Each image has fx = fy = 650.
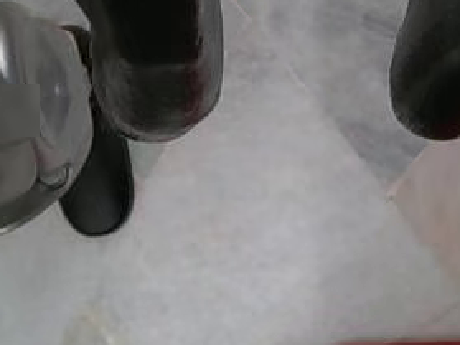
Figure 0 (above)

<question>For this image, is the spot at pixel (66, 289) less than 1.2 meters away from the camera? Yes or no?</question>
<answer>yes</answer>
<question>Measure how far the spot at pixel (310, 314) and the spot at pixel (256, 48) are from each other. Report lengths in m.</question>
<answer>0.253 meters</answer>
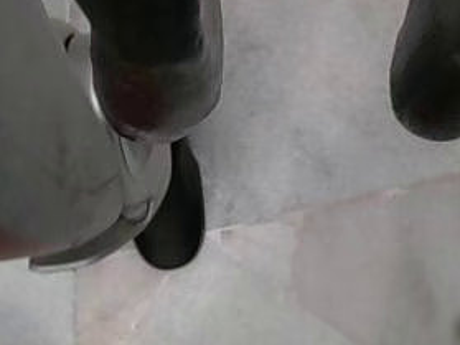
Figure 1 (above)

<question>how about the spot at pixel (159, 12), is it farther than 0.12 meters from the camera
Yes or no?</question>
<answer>no</answer>
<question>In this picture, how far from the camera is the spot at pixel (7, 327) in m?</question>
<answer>0.609 meters</answer>
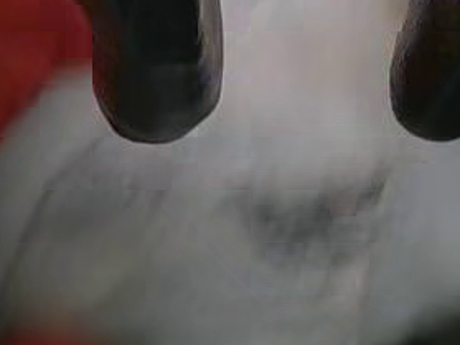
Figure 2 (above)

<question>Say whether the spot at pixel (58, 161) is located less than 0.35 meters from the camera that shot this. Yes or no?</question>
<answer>no</answer>
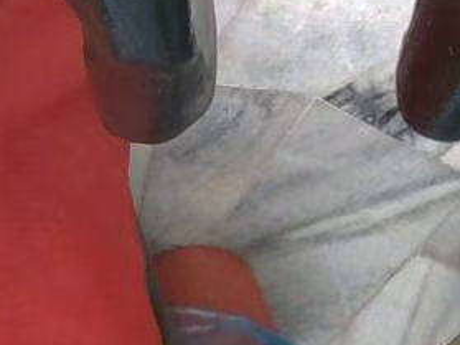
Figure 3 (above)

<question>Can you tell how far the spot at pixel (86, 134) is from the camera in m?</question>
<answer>0.404 meters</answer>
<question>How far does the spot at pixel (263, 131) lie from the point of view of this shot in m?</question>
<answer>0.795 meters</answer>
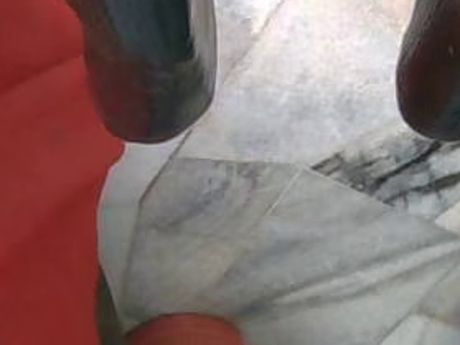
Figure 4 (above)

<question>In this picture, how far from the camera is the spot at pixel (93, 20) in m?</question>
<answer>0.066 meters</answer>
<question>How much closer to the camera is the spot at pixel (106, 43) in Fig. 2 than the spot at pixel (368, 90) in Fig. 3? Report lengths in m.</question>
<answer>0.706 meters</answer>
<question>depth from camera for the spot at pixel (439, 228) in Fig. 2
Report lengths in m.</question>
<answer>0.827 meters</answer>
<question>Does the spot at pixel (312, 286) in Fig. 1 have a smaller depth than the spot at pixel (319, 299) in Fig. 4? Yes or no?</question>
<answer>yes</answer>
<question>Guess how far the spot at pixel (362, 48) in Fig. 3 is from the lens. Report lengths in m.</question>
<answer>0.743 meters</answer>
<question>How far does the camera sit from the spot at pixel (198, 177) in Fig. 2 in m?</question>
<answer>0.775 meters</answer>
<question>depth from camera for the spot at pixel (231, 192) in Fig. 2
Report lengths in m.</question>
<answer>0.785 meters</answer>
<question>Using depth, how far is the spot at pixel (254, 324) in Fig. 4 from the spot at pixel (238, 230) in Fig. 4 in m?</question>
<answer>0.170 meters</answer>
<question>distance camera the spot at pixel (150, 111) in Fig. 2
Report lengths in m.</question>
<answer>0.087 meters</answer>
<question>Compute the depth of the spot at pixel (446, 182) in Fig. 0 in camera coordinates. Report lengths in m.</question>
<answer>0.620 meters</answer>
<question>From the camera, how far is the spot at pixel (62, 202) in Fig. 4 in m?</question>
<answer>0.446 meters</answer>
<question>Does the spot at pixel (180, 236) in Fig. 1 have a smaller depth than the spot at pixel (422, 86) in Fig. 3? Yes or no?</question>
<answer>no</answer>
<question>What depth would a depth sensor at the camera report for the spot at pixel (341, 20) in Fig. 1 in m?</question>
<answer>0.613 meters</answer>
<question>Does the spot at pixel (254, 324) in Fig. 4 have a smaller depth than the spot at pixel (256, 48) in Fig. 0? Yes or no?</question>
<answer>no</answer>
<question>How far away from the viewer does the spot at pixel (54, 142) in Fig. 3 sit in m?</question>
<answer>0.370 meters</answer>
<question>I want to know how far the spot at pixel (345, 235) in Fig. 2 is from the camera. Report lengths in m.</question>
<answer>0.818 meters</answer>
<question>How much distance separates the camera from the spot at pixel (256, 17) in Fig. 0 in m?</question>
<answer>0.618 meters</answer>
